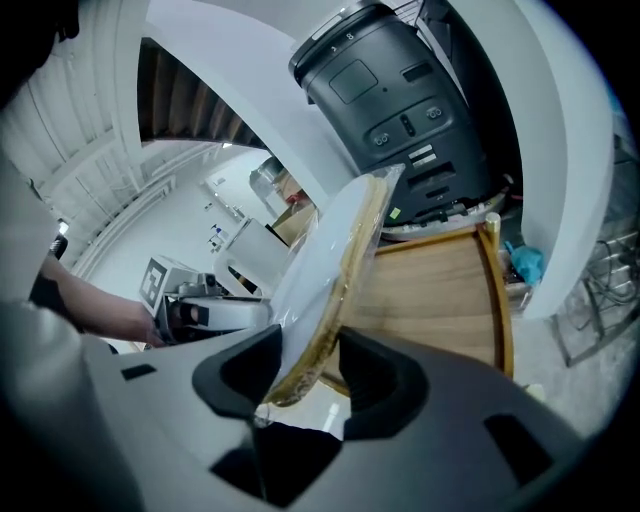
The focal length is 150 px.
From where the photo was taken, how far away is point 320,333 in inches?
3.63

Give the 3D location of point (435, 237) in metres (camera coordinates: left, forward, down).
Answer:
(-0.233, 0.241, -0.034)

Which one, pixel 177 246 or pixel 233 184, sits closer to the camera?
pixel 177 246

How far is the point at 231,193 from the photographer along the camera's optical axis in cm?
304.6

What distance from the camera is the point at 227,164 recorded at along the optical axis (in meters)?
3.016

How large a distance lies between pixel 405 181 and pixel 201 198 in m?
3.564

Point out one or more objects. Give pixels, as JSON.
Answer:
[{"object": "slippers", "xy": [335, 251]}]

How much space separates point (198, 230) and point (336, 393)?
338.3 centimetres

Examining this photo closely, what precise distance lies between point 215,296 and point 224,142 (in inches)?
107.00

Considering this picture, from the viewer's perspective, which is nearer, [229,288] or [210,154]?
[229,288]

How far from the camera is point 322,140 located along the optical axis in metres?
0.732

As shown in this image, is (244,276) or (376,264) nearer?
(376,264)

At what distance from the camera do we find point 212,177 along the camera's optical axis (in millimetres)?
2812

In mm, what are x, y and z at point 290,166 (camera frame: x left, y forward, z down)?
(103, 627, -405)

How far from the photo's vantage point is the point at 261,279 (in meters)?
0.366

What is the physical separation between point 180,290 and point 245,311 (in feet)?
0.327

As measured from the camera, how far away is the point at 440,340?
149mm

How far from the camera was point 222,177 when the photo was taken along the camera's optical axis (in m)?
2.945
